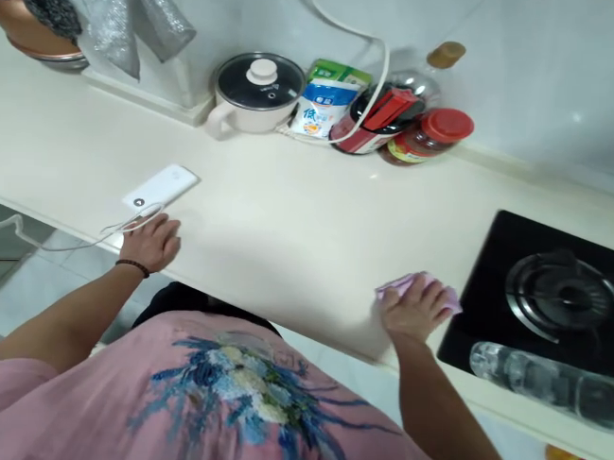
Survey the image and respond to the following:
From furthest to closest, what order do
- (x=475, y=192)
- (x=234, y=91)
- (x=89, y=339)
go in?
1. (x=475, y=192)
2. (x=234, y=91)
3. (x=89, y=339)

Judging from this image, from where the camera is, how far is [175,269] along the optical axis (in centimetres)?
54.9

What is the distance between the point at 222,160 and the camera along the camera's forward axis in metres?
0.61

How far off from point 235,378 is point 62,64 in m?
0.86

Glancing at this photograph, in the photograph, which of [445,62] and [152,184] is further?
[152,184]

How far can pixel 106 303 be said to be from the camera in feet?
1.18

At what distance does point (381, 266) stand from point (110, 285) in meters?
0.52

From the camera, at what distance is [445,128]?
578 millimetres

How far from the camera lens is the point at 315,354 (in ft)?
5.05

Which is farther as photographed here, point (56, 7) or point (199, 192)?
point (199, 192)

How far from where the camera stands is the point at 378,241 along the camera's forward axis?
2.355 ft

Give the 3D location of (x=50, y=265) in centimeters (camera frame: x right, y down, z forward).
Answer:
(-118.4, 23.8, 118.9)

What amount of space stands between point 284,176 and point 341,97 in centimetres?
23.7

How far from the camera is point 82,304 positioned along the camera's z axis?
313 mm

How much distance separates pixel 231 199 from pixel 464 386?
60.1 centimetres

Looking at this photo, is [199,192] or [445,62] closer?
[445,62]

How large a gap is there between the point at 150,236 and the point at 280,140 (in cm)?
38.9

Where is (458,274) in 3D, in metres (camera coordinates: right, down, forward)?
(0.292, 0.113, 0.739)

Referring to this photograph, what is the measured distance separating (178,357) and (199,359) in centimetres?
1.6

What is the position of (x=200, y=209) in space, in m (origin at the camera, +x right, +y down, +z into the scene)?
(-0.217, -0.055, 0.593)

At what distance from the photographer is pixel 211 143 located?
60.1 cm

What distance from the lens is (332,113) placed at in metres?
0.63

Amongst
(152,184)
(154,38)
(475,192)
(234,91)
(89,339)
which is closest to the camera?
(89,339)
